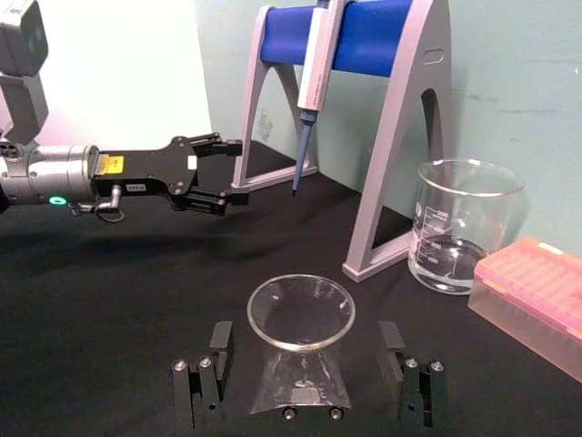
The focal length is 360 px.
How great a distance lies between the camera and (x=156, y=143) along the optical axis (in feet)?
3.348

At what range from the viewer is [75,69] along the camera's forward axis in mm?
853

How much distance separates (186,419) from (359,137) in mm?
499

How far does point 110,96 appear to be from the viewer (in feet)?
2.993

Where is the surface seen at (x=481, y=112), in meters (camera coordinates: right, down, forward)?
(0.205, -0.113, 0.379)

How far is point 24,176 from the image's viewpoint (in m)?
0.317

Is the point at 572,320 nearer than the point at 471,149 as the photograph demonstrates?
Yes

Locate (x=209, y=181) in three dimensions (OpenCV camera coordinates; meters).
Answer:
(-0.143, -0.067, 0.647)

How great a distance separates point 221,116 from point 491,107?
2.475ft

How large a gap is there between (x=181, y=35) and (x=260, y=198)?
62.6 centimetres

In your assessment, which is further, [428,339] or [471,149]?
[471,149]

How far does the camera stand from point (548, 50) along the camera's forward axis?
0.312 m

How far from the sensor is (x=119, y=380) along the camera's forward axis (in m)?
0.288

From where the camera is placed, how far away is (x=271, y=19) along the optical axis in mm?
489

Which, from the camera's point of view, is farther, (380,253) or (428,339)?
(380,253)

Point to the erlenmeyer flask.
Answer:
[300,364]

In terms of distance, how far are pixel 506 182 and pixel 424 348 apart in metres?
0.174

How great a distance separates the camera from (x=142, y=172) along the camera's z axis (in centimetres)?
34.6
